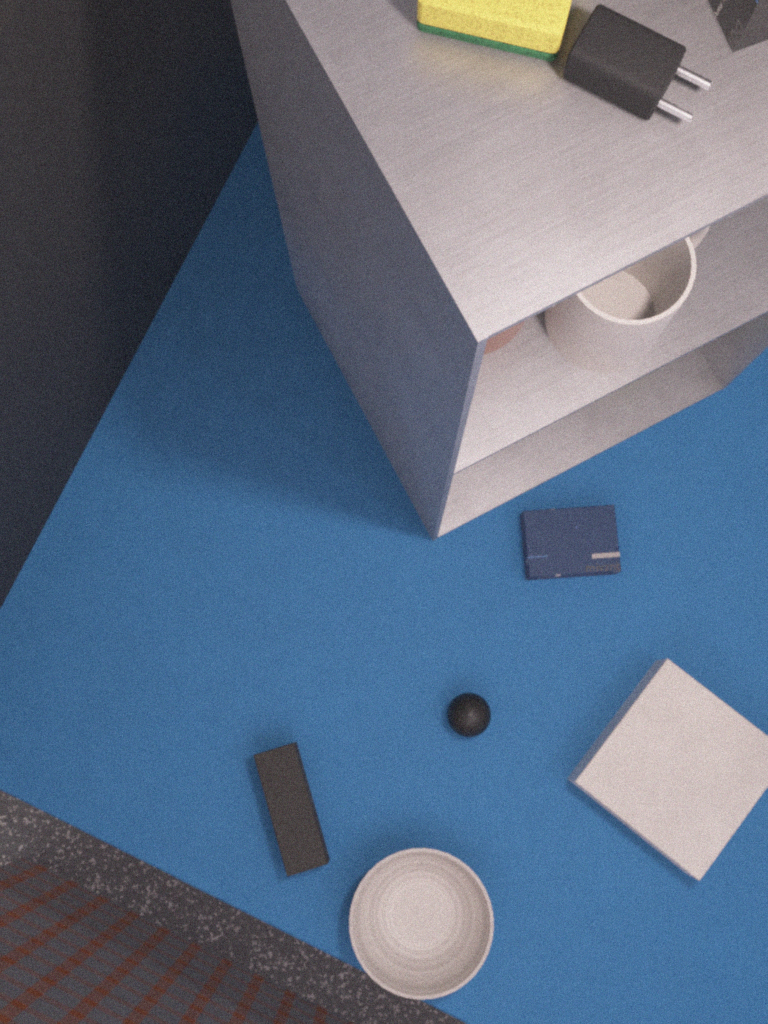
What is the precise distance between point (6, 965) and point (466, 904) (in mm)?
565

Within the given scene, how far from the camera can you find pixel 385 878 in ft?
3.533

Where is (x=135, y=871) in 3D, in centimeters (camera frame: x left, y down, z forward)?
(38.2, 55.3, 174.9)

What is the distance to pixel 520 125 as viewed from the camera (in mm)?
547

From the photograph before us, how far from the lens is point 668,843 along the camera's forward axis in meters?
1.048

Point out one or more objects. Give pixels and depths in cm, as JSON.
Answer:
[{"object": "charger", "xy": [628, 64], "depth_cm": 52.5}, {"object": "ball", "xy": [468, 714], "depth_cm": 107.7}]

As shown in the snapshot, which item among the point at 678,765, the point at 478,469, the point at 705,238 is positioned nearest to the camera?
the point at 705,238

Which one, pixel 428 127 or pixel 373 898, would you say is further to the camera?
pixel 373 898

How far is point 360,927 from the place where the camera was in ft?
3.468

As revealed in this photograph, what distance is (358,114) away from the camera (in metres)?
0.548

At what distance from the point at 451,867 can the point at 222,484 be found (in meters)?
0.438

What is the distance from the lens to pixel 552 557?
1116 mm

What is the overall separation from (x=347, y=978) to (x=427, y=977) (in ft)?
2.382

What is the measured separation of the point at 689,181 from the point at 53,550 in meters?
0.800

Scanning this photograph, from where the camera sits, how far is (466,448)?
0.840 m

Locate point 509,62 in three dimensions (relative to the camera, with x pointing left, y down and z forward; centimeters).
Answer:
(-6.1, -21.9, 55.3)

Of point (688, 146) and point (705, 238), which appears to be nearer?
point (688, 146)

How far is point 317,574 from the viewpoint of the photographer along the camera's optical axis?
1144 mm
